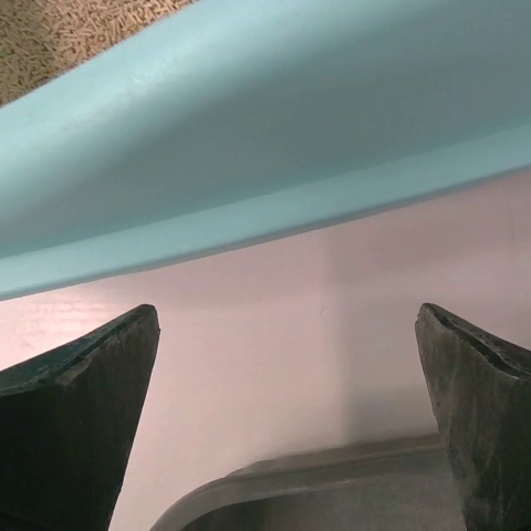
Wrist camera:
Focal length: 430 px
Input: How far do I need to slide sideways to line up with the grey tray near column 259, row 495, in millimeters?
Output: 11 mm to the left
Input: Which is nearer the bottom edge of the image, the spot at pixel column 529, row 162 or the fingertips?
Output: the fingertips
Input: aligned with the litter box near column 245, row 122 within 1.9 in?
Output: no
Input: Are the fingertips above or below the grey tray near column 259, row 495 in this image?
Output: above
